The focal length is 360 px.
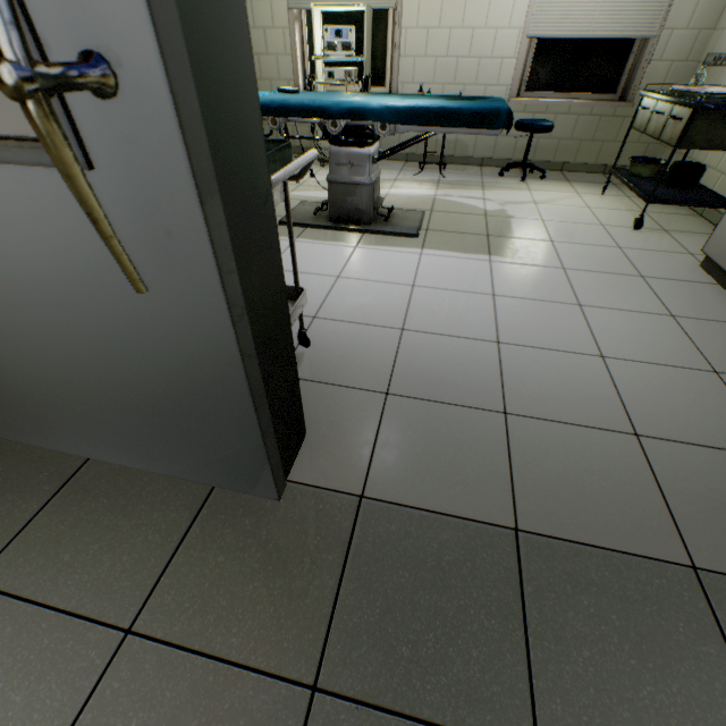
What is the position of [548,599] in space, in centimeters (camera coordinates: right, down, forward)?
(51, 65, 100)

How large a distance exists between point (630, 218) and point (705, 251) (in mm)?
1029

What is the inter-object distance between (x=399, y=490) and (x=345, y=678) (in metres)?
0.52

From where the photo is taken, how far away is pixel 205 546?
43.2 inches

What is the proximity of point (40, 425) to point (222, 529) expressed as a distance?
29.0 inches

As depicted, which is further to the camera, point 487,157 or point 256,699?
point 487,157

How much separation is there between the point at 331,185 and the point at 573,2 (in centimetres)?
343

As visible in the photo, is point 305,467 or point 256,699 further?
point 305,467

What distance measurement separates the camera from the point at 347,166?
2.80 m

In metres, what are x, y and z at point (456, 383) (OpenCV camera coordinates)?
(0.42, 0.10, 1.65)

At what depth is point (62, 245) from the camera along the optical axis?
711 millimetres

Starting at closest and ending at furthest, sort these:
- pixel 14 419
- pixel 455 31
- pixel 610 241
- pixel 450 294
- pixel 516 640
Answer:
pixel 516 640
pixel 14 419
pixel 450 294
pixel 610 241
pixel 455 31

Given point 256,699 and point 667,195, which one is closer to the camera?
point 256,699

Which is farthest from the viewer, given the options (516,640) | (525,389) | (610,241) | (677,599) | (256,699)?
(610,241)

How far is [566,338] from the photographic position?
1922 millimetres

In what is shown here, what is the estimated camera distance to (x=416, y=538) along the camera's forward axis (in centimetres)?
112

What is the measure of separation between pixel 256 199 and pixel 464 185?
4.00 meters

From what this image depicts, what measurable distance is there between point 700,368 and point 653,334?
0.28m

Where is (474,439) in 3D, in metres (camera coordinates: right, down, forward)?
(0.43, 0.30, 1.41)

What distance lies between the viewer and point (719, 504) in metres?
1.22

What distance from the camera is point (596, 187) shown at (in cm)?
413

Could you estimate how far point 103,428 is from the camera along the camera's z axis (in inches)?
45.3

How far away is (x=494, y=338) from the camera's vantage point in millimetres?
1915
